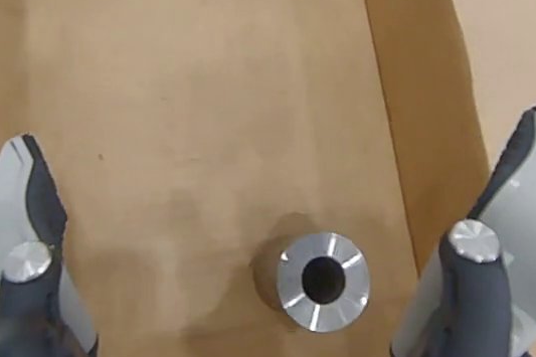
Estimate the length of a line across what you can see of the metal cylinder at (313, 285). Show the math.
Physical size: about 3.6 cm
Endpoints: (303, 236), (323, 331)
Size in the image = sqrt((323 - 303)^2 + (331 - 236)^2) = 97 px
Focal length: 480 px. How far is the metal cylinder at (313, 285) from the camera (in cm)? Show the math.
Distance = focal length * physical size / size in the image = 480 * 3.6 / 97 = 17.8 cm
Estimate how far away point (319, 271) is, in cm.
19.5
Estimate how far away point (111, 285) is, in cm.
21.7
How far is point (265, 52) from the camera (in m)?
0.257
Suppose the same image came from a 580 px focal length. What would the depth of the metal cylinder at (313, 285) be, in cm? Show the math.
Distance = focal length * physical size / size in the image = 580 * 3.6 / 97 = 21.5 cm
